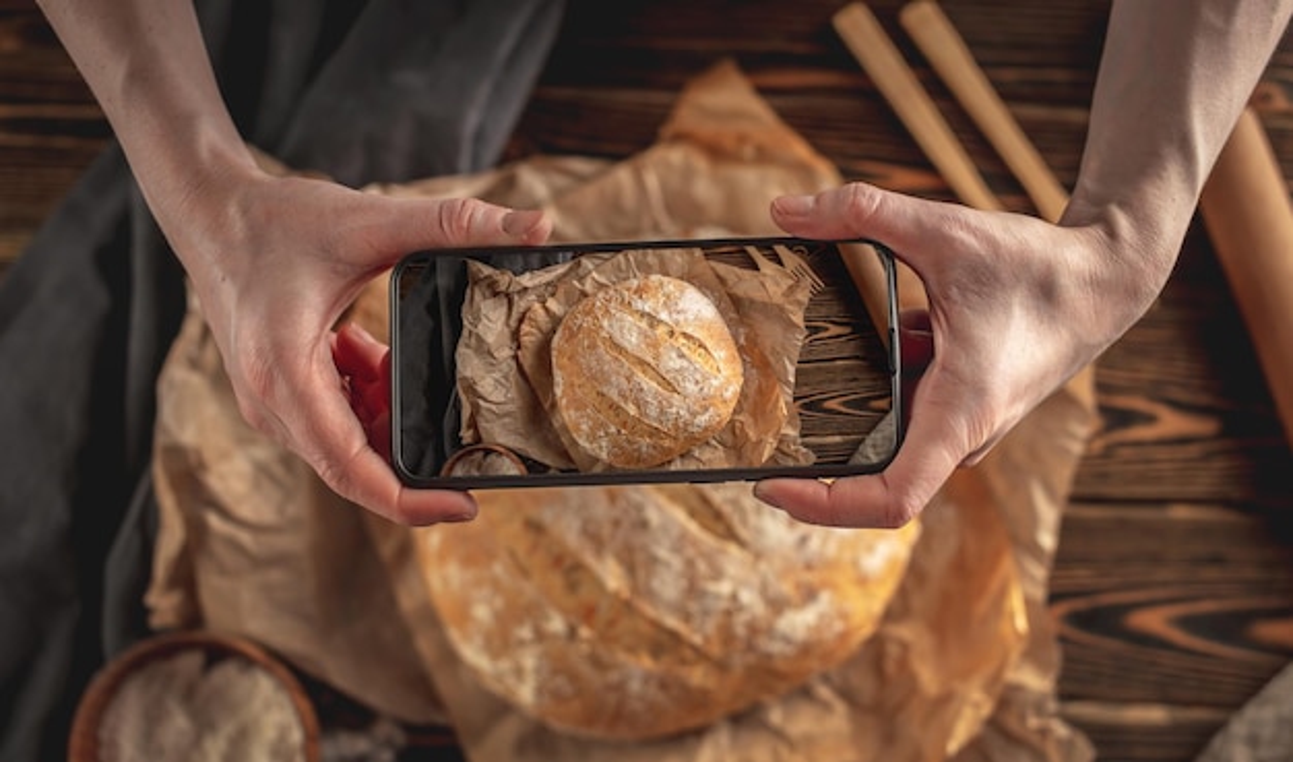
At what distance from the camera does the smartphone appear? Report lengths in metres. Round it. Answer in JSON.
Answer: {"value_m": 0.56}
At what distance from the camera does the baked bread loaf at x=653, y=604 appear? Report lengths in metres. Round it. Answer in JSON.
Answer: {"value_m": 0.74}
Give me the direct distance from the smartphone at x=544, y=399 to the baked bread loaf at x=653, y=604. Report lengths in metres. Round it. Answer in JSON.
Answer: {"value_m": 0.20}
